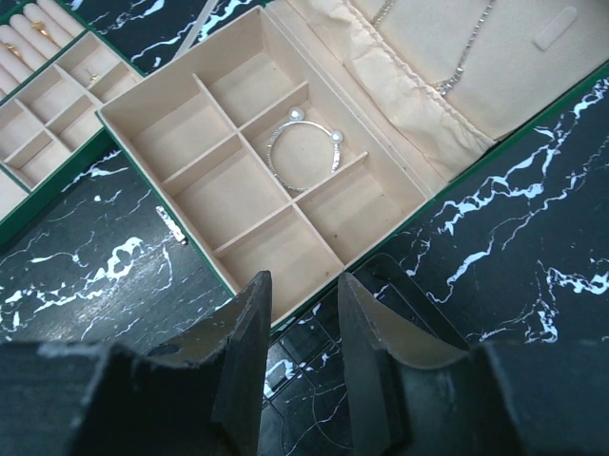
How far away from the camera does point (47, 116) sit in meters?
0.352

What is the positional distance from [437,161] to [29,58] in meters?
0.384

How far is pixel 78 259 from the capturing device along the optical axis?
335mm

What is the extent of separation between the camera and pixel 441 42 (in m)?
0.240

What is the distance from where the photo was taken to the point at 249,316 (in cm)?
9.6

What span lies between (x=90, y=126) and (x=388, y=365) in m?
0.386

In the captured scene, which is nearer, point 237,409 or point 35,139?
point 237,409

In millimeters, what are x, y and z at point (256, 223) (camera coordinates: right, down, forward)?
(-43, -7, 310)

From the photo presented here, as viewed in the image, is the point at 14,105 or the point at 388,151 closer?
the point at 388,151

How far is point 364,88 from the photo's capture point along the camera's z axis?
0.986ft

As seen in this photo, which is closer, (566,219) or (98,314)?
(98,314)

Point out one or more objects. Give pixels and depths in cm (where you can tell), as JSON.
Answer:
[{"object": "open green box", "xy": [228, 195], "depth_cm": 34.6}, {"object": "thin pale chain", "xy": [468, 45]}, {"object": "whitish bracelet", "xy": [304, 147]}]

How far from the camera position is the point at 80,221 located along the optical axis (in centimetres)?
34.1

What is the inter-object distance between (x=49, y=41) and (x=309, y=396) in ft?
1.344

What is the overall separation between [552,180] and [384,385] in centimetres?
38.8

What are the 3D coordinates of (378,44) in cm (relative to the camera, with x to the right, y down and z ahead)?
(5.1, -13.8, 27.1)

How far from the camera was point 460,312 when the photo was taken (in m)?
0.339

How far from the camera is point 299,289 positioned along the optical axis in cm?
33.1
